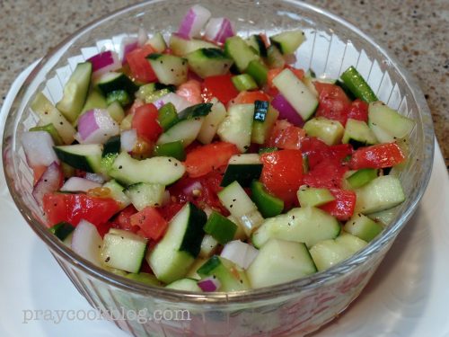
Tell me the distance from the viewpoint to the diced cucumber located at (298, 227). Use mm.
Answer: The distance between the camera and the diced cucumber located at (298, 227) comes out to 310 mm.
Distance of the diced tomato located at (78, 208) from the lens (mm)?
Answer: The diced tomato located at (78, 208) lies at roughly 321 mm from the camera.
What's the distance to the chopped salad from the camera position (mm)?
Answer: The depth of the chopped salad is 336 mm.
